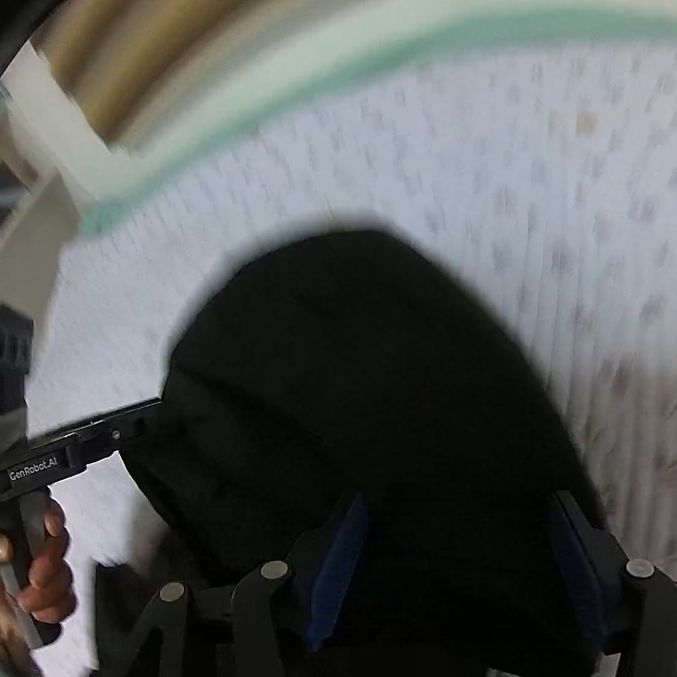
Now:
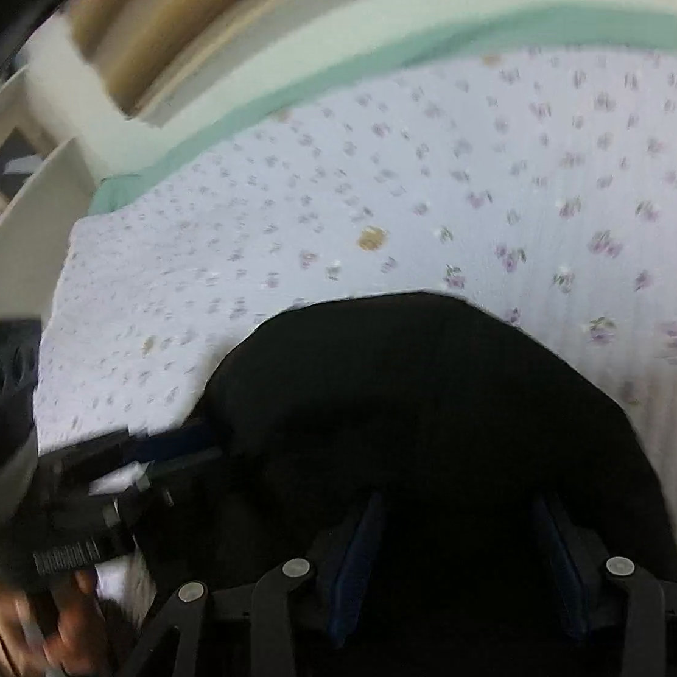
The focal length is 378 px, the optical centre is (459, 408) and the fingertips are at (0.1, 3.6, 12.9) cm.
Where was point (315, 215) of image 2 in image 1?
[290, 222]
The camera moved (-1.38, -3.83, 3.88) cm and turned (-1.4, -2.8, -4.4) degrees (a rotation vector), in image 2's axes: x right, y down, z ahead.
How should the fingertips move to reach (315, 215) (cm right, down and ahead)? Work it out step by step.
Match in image 1: (290, 222)
Lens distortion: too large to triangulate
Estimated depth ≈ 24.0 cm
Right of the camera ≈ -10.7 cm
Down from the camera ≈ -14.4 cm
From the fingertips = (right, down, depth) − fingertips = (-10.7, -14.4, 24.0) − (0.1, 3.6, 12.9) = (-10.8, -18.0, 11.1) cm
Between the fingers? no
